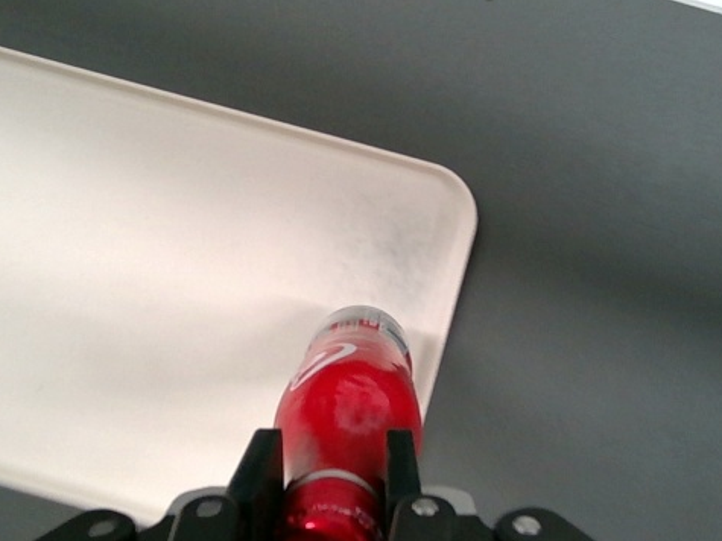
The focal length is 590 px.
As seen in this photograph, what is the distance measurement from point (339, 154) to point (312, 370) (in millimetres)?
212

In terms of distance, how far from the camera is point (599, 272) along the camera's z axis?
379 millimetres

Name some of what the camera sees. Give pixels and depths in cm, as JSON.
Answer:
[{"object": "tray", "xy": [96, 277], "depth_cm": 38.1}]

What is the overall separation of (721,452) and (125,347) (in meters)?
0.394

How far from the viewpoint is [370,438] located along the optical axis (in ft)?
0.535

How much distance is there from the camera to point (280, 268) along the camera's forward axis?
1.246 feet

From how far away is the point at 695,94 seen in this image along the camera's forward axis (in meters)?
0.379

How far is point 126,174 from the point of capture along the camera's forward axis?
38.0 cm

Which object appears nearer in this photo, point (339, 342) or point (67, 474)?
point (339, 342)

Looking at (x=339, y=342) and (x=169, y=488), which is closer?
(x=339, y=342)

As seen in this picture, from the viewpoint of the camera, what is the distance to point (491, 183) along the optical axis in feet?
1.246

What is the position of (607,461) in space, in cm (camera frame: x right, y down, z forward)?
(16.0, 12.4, 38.0)

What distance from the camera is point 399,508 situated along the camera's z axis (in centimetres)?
10.8

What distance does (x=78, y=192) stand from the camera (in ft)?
1.247

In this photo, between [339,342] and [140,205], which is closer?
[339,342]

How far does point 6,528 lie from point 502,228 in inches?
14.87

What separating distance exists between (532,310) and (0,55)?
38.6 centimetres

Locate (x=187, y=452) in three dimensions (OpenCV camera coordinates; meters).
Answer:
(-0.112, 0.118, 0.380)
